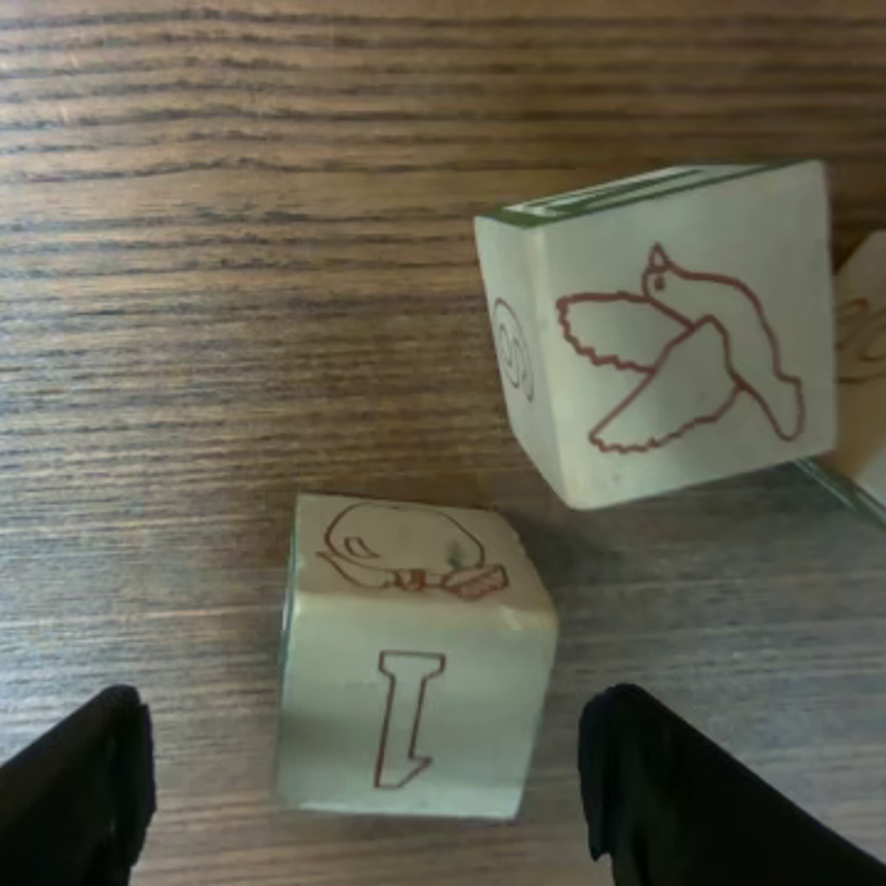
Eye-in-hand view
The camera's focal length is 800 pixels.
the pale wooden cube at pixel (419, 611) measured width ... 30mm
